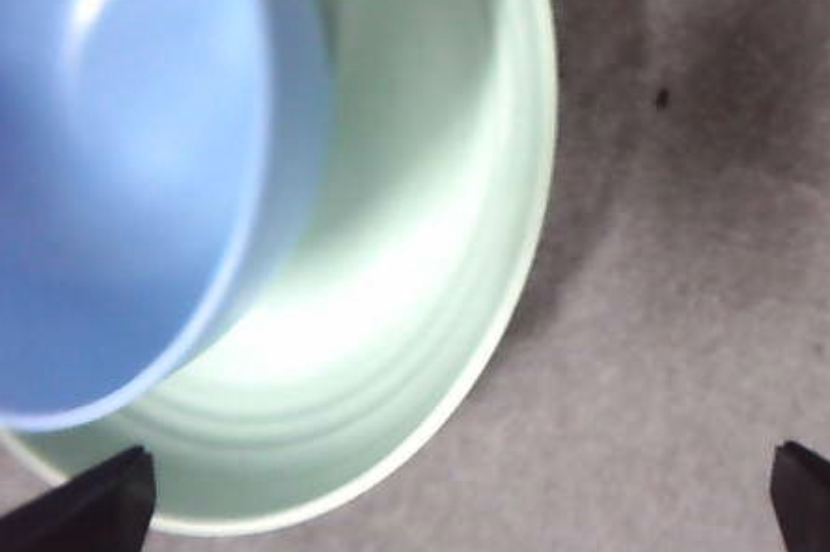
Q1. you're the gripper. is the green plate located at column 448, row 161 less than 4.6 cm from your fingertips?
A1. no

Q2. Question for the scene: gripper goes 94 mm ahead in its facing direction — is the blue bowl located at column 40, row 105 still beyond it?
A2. yes

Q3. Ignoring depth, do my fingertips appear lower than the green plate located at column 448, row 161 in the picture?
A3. yes

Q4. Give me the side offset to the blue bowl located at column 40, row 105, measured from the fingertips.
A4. left: 4.6 in

